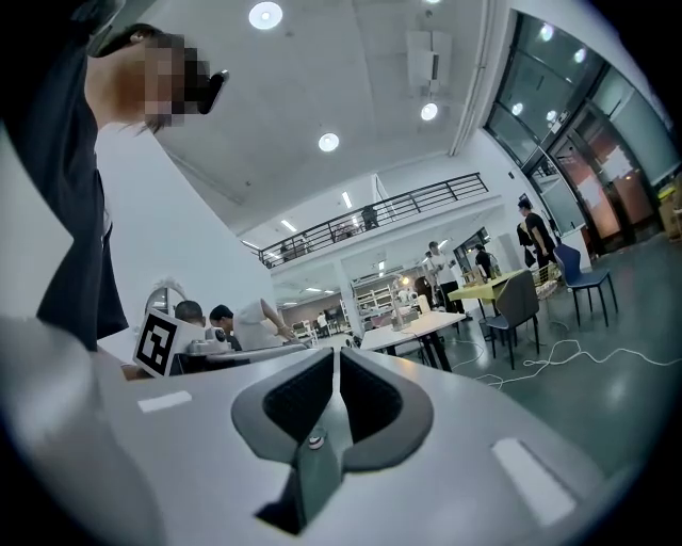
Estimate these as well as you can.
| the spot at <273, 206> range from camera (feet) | 17.5 |
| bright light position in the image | <404, 283> |
